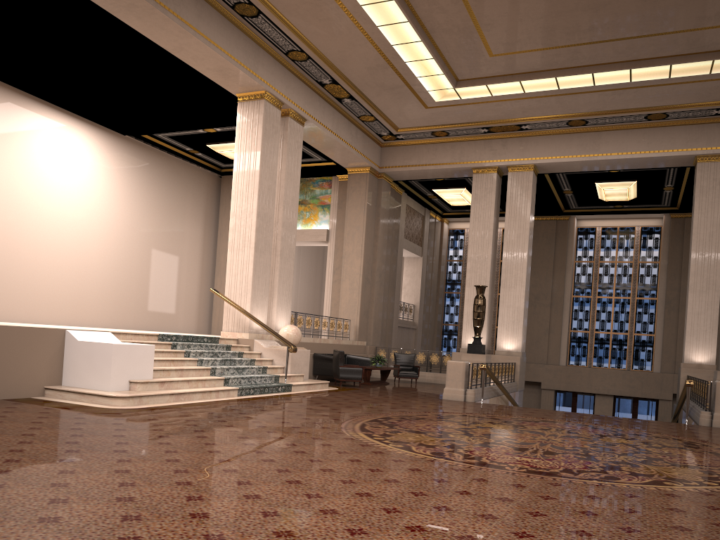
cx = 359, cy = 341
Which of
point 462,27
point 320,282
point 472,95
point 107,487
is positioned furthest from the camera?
point 320,282

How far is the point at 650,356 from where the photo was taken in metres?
22.7

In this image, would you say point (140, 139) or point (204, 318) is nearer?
point (140, 139)

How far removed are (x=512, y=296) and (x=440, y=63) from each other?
21.9 ft

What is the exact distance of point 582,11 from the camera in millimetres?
11453

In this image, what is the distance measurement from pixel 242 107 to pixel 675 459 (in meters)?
11.2

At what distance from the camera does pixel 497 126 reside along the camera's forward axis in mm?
17055

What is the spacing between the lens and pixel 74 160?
621 inches

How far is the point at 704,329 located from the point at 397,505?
1426cm

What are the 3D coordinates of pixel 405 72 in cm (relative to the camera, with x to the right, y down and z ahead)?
(104, -617, 1421)

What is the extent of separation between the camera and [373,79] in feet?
48.4

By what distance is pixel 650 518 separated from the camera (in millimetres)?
4209

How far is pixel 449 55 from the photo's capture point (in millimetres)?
13510

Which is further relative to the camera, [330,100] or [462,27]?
[330,100]

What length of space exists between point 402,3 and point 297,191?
16.2 feet

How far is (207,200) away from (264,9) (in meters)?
9.60

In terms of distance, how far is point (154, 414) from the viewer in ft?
25.1

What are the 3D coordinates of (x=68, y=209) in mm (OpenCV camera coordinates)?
(-7387, -3344, 15702)

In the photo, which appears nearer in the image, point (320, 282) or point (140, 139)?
point (140, 139)

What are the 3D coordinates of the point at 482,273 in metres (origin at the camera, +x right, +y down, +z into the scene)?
(3.54, -1.96, 17.89)

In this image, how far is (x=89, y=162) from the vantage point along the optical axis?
16215 mm

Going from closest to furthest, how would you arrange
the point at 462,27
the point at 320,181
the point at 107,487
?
the point at 107,487, the point at 462,27, the point at 320,181

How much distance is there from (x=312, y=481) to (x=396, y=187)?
17193 mm
